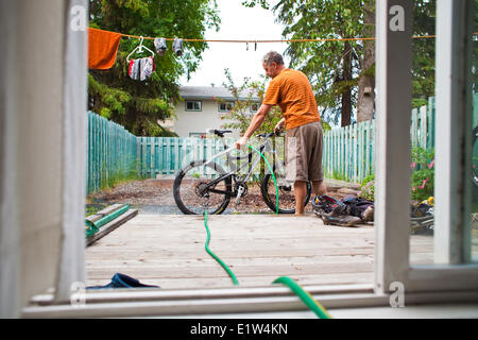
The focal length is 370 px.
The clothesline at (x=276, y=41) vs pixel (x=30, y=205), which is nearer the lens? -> pixel (x=30, y=205)
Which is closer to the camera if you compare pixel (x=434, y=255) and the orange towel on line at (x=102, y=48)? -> pixel (x=434, y=255)
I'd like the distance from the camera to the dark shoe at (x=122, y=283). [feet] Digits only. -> 5.0
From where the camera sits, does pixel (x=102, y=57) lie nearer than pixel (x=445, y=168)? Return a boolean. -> False
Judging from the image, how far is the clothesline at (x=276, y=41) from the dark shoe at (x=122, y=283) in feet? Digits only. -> 13.7
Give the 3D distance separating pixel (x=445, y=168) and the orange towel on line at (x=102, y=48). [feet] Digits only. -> 13.4
